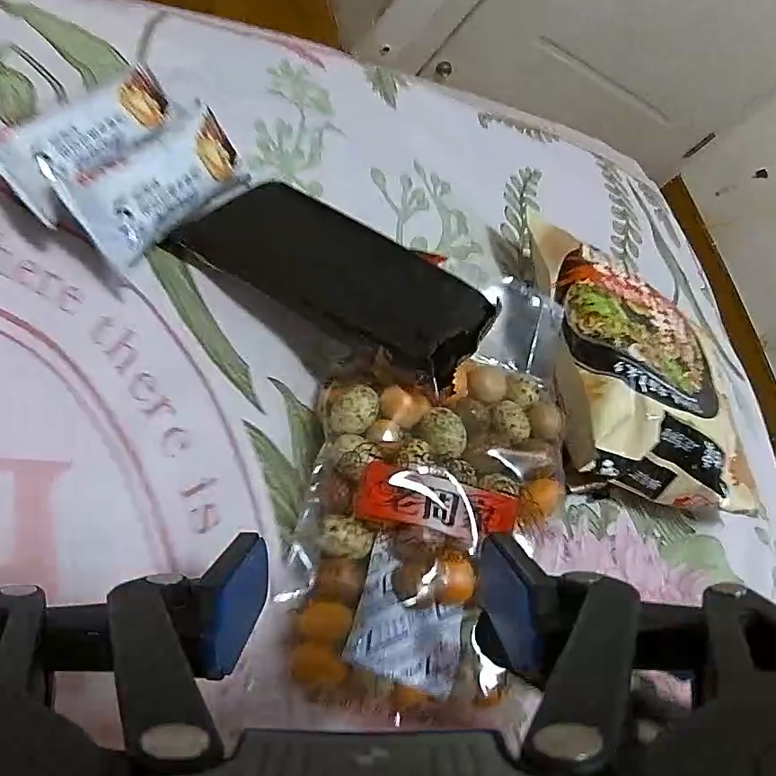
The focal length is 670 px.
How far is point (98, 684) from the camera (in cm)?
16.5
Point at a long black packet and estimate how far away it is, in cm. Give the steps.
Position in the image: (332, 273)
Edge pixels: (210, 209), (477, 347)
Apparent size = sqrt((477 - 210)^2 + (347 - 209)^2) = 301 px
True size: about 11.8 cm
Depth = focal length * true size / apparent size = 670 * 11.8 / 301 = 26.3 cm
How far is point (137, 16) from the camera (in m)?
0.321
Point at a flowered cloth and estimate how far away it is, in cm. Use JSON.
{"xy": [18, 412], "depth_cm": 19.4}
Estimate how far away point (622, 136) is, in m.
1.503
